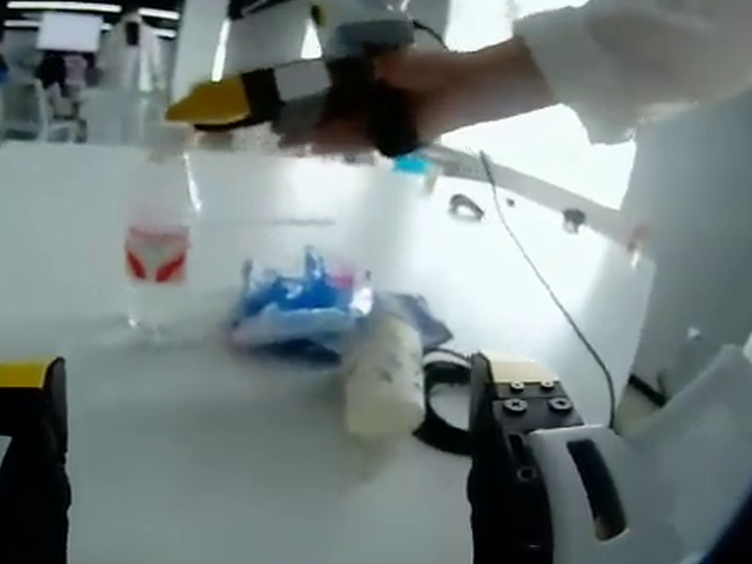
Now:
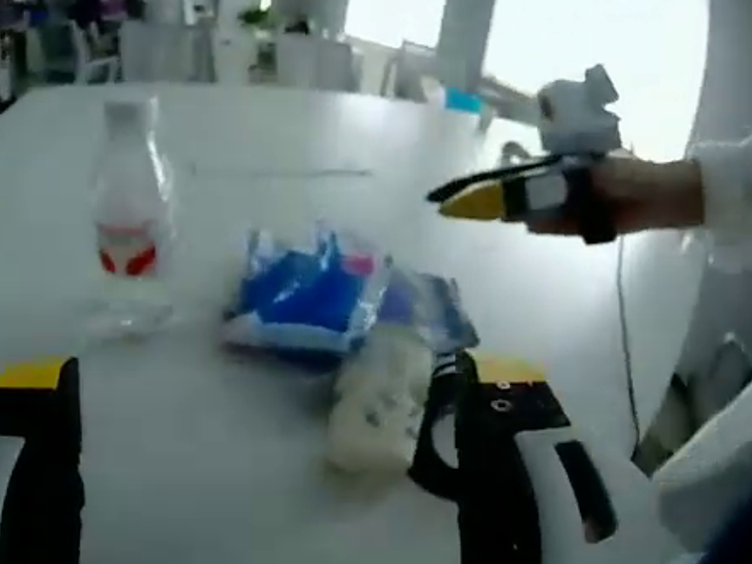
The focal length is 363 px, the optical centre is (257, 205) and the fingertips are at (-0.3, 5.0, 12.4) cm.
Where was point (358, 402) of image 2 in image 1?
[371, 368]
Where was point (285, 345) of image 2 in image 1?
[297, 333]
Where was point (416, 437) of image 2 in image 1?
[422, 392]
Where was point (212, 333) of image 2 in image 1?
[220, 341]
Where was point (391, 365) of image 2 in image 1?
[392, 336]
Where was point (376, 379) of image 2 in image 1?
[382, 347]
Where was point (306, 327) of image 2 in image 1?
[320, 310]
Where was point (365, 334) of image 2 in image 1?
[366, 315]
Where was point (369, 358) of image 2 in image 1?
[373, 332]
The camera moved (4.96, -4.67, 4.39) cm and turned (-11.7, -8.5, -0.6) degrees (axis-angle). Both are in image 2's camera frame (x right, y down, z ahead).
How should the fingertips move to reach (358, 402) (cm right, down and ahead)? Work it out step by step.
Match in image 1: (371, 368)
Lens distortion: too large to triangulate
Depth by eye ≈ 17.7 cm
Right of the camera ≈ 5.7 cm
Down from the camera ≈ 11.1 cm
Offset = (right, down, depth) − fingertips = (5.7, 11.1, 17.7) − (-0.3, 5.0, 12.4) = (6.0, 6.1, 5.3) cm
Between the fingers? no
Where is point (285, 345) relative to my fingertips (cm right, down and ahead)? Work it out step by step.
Match in image 1: (297, 333)
Lens distortion: small
With the camera's turn undone = (297, 333) rotated by (11.7, 8.5, 0.6) degrees = (349, 257)
Parallax in y = 257 − 345 = -88 px
Pixels from centre = 257 − 205 = 52 px
Depth = (focal length × move down − pixels from centre × move ahead) ÷ parallax = (363 × (-4.67) − 52 × 4.39) ÷ (-88) = (-1695.21 − 228.28) ÷ (-88) = -1923.49 ÷ (-88) = 21.9 cm
Right of the camera ≈ 1.8 cm
Down from the camera ≈ 8.9 cm
Offset = (right, down, depth) − fingertips = (1.8, 8.9, 21.9) − (-0.3, 5.0, 12.4) = (2.1, 3.9, 9.5) cm
Between the fingers? no
